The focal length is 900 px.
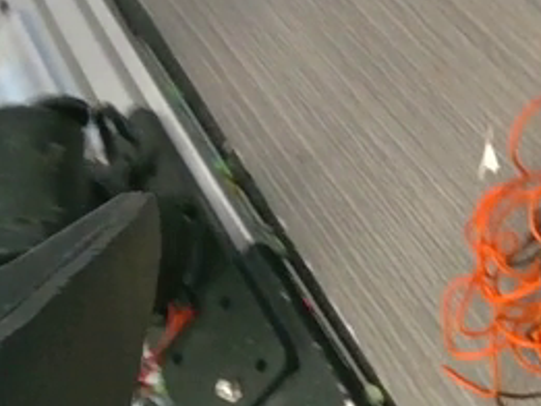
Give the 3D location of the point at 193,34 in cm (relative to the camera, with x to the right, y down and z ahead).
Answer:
(-4.4, -10.0, 53.0)

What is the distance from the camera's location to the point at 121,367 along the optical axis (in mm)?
132

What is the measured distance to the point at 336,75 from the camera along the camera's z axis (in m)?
0.444

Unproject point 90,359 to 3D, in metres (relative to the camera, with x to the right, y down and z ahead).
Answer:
(-0.022, 0.019, 0.117)

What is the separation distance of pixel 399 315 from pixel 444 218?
0.046 metres

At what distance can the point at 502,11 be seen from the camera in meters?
0.385

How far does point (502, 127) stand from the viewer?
1.224 ft

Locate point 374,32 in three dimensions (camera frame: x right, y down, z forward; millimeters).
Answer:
(52, -84, 434)

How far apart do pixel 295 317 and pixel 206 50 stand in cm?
17.5

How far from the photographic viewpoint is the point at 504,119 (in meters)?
0.373

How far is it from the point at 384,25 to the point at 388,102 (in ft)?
0.136

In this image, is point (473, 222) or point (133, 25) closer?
point (473, 222)

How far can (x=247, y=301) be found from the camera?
1.442 ft

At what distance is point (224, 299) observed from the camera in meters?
0.450

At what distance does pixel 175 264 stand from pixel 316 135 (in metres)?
0.093

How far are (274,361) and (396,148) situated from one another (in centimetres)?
11.2

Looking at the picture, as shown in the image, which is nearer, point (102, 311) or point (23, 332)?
point (23, 332)

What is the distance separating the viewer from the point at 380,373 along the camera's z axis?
1.279 feet

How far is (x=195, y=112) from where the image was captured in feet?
1.697

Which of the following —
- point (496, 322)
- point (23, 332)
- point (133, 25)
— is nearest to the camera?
point (23, 332)

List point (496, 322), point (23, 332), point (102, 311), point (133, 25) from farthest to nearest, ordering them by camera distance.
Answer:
point (133, 25) → point (496, 322) → point (102, 311) → point (23, 332)

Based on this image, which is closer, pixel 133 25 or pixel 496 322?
pixel 496 322

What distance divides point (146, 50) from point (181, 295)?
0.181m
